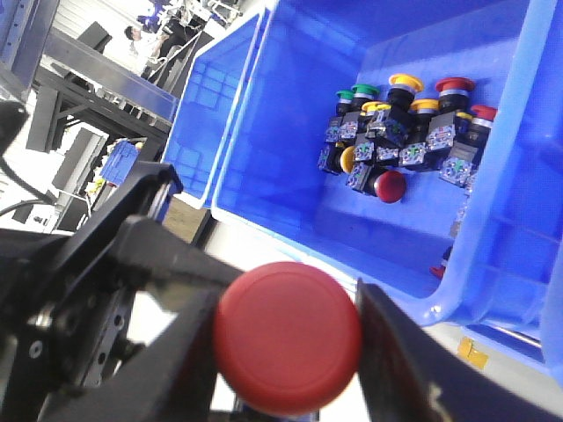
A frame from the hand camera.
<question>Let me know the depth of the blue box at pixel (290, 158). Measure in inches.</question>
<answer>Around 25.0 inches.</answer>
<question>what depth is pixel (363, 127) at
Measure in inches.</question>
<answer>The depth is 22.7 inches.</answer>
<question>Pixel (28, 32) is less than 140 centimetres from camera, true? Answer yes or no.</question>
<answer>yes</answer>
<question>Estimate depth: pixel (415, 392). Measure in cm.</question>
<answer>7.1 centimetres or so.</answer>
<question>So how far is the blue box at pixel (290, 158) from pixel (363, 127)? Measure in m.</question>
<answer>Somewhere around 0.117 metres.</answer>
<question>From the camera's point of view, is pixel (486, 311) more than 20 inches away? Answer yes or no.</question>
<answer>no</answer>
